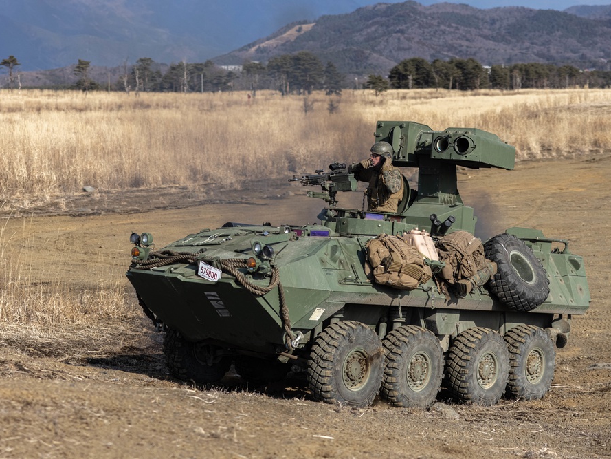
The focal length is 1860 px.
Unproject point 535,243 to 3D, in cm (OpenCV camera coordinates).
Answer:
(264, 16, 2142)

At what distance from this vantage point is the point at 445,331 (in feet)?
61.2

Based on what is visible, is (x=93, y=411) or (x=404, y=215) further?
(x=404, y=215)

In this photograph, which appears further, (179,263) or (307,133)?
(307,133)

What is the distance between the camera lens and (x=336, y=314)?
663 inches

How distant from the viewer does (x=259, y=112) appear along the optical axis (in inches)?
2356

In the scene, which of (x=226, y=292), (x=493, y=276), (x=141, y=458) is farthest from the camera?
(x=493, y=276)

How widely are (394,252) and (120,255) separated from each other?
16.8 metres

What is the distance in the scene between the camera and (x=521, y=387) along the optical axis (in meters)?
20.1

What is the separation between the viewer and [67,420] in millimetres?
12049

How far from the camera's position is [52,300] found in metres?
23.4

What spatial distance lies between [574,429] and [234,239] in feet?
11.7

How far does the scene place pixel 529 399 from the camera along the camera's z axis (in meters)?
20.4

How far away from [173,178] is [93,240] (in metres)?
12.2

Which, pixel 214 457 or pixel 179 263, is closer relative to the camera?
pixel 214 457

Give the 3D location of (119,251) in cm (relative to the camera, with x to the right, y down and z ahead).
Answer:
(-335, 40, 3361)

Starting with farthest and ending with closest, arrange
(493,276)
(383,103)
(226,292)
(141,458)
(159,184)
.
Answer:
1. (383,103)
2. (159,184)
3. (493,276)
4. (226,292)
5. (141,458)

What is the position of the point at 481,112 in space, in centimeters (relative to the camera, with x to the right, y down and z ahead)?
(611, -406, 6467)

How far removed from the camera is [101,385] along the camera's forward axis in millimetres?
15036

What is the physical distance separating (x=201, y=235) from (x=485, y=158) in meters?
3.65

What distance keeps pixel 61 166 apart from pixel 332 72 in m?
28.9

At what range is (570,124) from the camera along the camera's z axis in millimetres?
59418

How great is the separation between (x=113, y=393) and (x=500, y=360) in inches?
268
